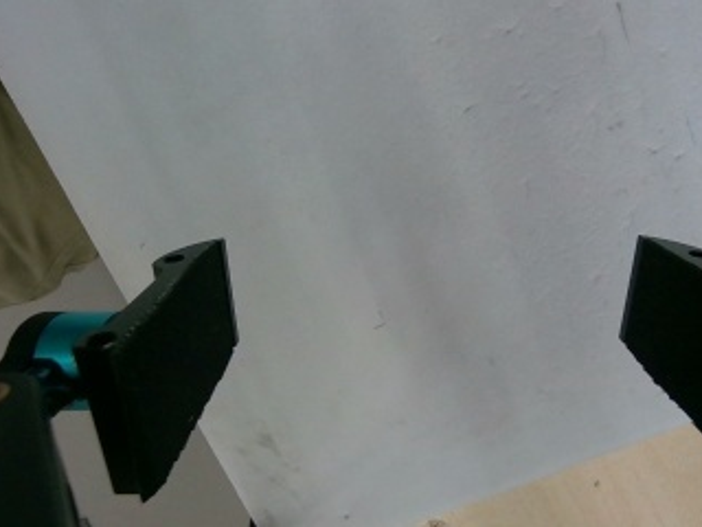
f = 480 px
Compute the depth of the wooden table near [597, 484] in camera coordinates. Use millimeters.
~232mm.

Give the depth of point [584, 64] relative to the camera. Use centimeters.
~18.2cm.

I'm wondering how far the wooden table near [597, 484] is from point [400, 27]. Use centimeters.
~23.4cm.

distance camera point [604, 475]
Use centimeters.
~23.1cm.

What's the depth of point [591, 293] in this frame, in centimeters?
~20.0cm.

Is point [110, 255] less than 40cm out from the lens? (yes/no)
Yes.

